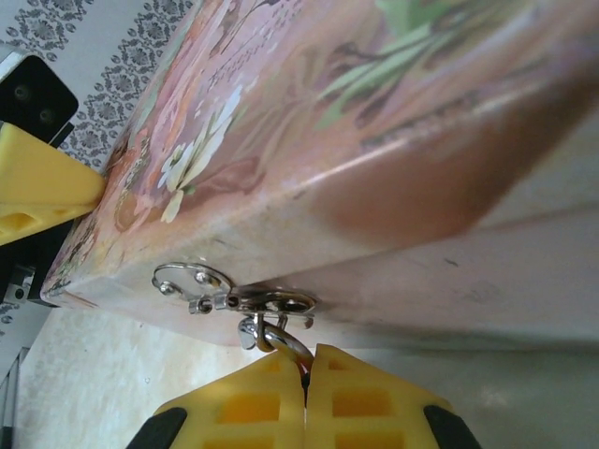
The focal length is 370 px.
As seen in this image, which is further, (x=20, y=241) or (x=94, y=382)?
(x=94, y=382)

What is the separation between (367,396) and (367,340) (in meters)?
0.045

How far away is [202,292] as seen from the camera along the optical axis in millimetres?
84

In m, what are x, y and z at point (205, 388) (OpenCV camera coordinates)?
(-0.018, 0.031, 0.070)

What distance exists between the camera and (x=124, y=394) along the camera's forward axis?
0.822ft

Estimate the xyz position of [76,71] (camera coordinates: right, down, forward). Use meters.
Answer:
(-0.381, -0.268, 0.621)

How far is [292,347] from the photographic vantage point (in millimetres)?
85

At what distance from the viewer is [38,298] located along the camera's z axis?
7.68 inches

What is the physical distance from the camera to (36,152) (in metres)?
0.136

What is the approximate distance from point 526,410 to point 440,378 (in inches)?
0.89

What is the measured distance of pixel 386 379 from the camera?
7.3 cm

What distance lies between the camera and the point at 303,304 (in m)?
0.084

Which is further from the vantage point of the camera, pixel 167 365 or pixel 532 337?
pixel 167 365

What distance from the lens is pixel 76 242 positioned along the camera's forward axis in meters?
0.140

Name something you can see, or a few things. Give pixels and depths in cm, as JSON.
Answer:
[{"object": "silver hasp", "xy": [234, 299], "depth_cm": 8.5}, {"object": "padlock", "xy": [286, 339], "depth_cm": 8.7}]

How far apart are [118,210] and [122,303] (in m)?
0.030

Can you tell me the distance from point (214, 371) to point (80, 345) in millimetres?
269

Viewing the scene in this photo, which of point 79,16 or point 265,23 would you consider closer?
point 265,23
